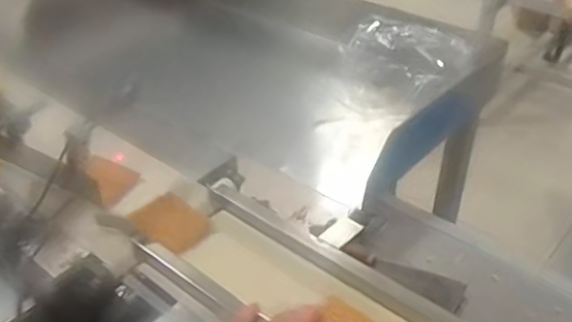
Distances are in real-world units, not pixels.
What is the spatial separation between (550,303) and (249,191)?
0.41 metres

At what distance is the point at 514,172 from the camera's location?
2.17 m

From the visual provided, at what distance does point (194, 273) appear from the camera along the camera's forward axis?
682mm

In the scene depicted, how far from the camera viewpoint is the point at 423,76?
0.98 m

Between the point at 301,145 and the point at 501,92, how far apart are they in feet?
6.89

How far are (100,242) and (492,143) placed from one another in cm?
185.4

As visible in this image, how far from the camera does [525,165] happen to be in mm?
2225

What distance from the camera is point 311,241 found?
0.69 meters

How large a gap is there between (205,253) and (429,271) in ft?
0.86

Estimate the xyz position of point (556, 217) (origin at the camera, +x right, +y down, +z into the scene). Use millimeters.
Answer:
(947, 199, 2053)

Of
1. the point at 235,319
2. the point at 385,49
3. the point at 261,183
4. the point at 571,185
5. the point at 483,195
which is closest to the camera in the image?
the point at 235,319

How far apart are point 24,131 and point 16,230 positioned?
135mm

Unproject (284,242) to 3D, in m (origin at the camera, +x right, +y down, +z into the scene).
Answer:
(-0.002, 0.098, 0.702)

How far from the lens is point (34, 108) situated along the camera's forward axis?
0.78 metres

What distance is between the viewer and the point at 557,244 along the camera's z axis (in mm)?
1954

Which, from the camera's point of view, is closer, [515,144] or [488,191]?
[488,191]

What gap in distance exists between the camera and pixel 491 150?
221.5cm

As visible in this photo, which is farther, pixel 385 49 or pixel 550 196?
pixel 550 196

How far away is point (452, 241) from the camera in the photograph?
702 mm

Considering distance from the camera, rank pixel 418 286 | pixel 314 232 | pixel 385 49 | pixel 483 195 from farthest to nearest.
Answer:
pixel 483 195, pixel 385 49, pixel 314 232, pixel 418 286

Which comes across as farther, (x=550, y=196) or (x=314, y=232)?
(x=550, y=196)

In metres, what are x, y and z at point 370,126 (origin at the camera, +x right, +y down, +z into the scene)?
(0.143, -0.058, 0.985)

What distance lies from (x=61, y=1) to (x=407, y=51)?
61.8cm
